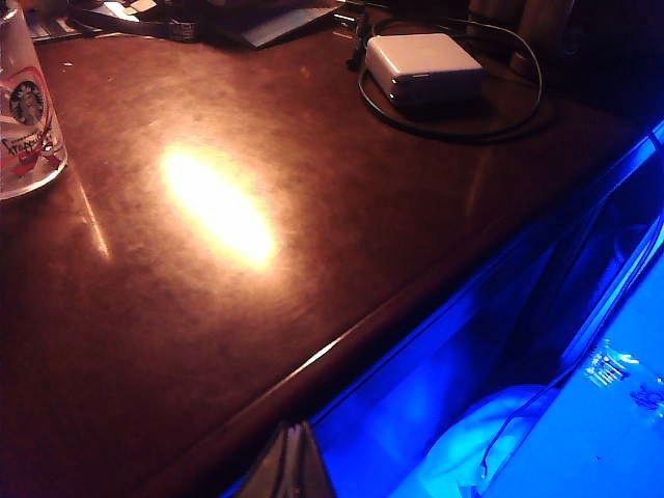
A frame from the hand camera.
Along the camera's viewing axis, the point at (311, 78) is 0.42 metres out.
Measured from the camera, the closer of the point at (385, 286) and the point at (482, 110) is the point at (385, 286).
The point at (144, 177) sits 0.29 metres from the camera.
